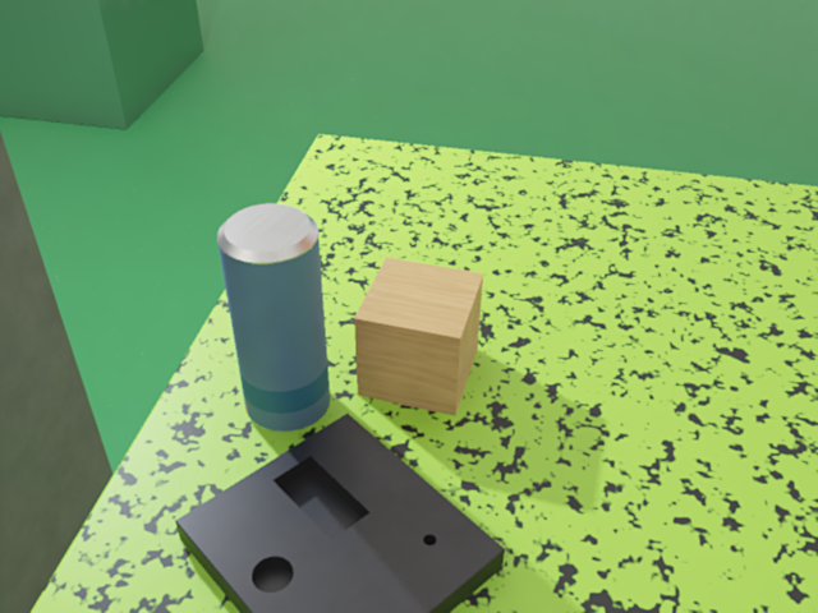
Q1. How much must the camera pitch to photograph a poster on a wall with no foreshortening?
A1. 39°.

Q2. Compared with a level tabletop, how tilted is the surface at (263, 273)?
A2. 90°.

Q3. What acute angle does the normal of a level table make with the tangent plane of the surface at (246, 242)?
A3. 89°.

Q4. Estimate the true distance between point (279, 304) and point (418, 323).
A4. 3.5 in.

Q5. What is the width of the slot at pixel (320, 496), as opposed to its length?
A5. 1.0 in.

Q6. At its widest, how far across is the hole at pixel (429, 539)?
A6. 0.3 in.

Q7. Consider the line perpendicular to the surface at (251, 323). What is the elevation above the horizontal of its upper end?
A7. 0°.

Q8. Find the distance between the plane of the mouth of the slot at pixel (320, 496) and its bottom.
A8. 0.5 in.

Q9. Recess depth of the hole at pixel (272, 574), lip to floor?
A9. 0.4 in.

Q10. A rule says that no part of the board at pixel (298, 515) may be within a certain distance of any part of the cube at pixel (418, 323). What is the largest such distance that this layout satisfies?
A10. 1.2 in.

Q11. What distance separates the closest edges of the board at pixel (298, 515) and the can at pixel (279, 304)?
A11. 0.6 in.

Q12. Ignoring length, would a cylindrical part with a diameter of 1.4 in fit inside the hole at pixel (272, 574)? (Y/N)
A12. N.

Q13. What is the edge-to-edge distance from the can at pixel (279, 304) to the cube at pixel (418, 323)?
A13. 0.7 in.

